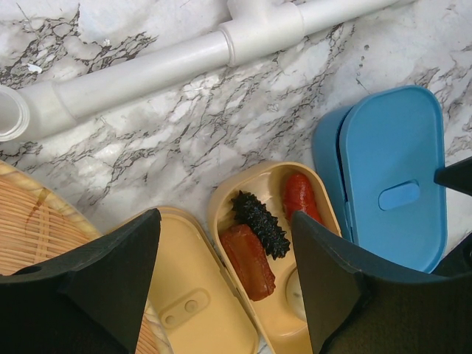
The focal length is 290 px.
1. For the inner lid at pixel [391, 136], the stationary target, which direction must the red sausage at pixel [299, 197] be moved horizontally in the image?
right
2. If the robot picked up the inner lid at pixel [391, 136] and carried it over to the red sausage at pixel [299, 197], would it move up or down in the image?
down
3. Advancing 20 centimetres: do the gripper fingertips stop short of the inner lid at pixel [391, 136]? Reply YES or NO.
NO
